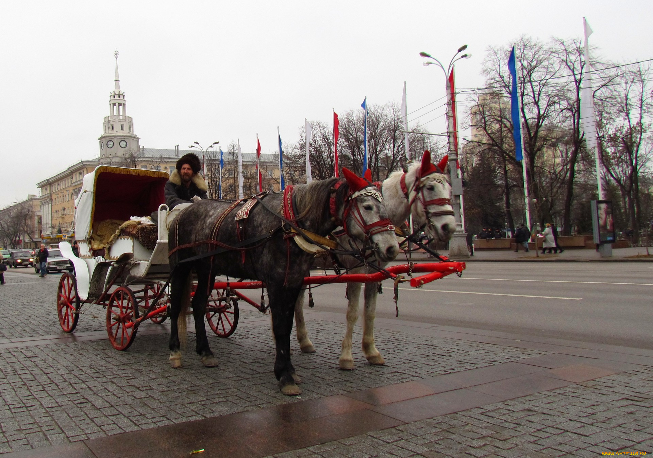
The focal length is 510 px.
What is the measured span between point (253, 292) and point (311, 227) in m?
13.0

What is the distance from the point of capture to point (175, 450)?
11.9ft

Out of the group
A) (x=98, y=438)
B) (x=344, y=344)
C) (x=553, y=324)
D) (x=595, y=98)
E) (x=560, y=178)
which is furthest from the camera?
(x=560, y=178)

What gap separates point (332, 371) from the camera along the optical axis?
5859 millimetres

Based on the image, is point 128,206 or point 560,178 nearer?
point 128,206

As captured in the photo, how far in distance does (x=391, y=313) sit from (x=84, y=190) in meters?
6.06

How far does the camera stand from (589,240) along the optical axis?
32.6m

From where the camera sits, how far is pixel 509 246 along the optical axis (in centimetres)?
3562

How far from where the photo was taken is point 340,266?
20.9ft

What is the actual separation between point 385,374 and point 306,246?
180 centimetres

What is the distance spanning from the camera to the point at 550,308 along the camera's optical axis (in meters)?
9.80

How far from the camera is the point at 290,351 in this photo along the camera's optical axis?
7039mm

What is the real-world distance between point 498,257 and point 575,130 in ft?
51.2

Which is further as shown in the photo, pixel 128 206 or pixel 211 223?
pixel 128 206

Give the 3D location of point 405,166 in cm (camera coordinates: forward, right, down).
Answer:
(676, 105, -83)

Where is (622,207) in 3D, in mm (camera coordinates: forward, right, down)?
(51969, 30320, -2212)

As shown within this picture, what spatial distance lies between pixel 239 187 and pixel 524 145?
75.0 feet

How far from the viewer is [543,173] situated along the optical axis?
4475 centimetres

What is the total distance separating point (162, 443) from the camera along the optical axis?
12.3 ft

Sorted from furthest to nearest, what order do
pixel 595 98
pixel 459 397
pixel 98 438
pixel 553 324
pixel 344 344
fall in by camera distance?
pixel 595 98 > pixel 553 324 > pixel 344 344 > pixel 459 397 > pixel 98 438

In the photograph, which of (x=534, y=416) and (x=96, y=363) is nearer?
(x=534, y=416)

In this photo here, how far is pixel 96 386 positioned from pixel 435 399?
348cm

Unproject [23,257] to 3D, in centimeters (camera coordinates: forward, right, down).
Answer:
(5084, -3038, 281)
